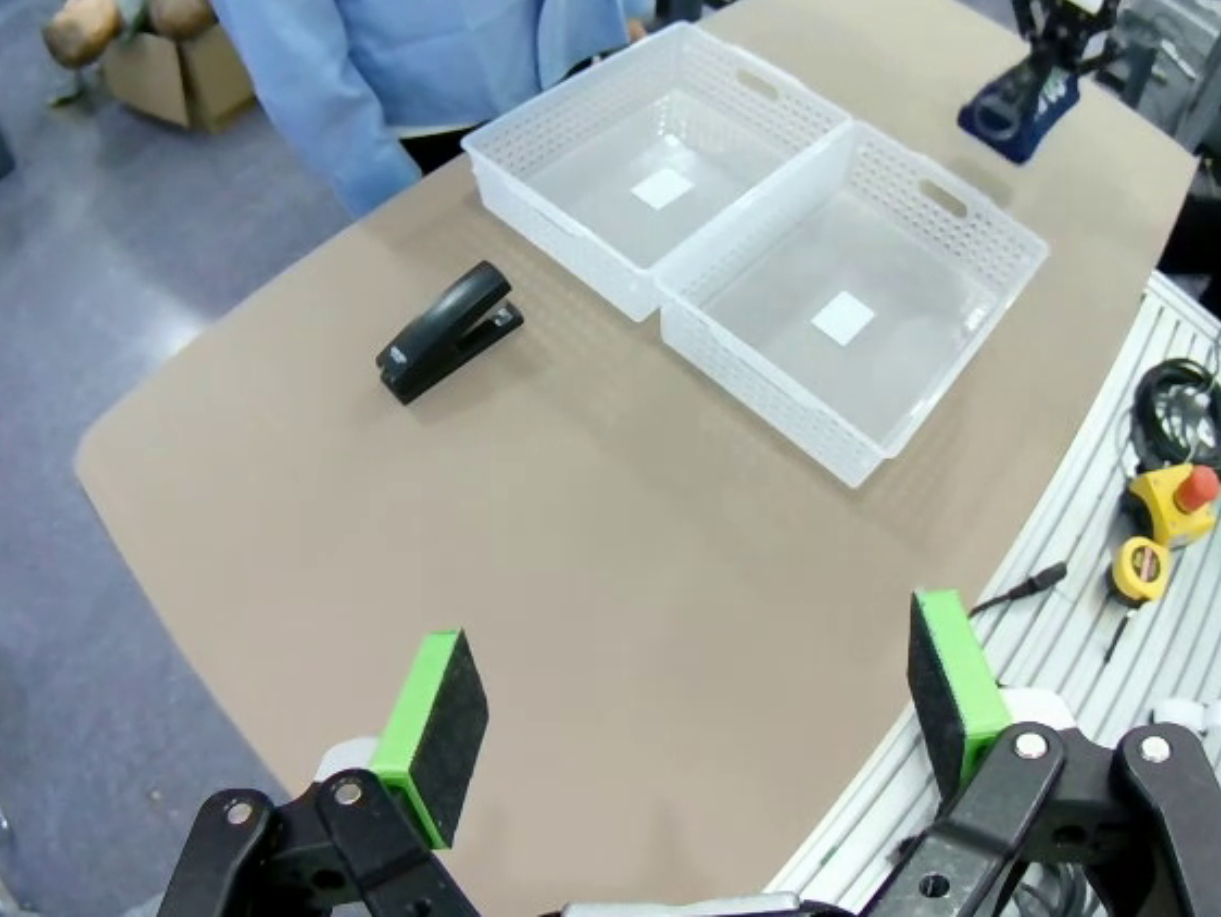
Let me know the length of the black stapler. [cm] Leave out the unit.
11.8
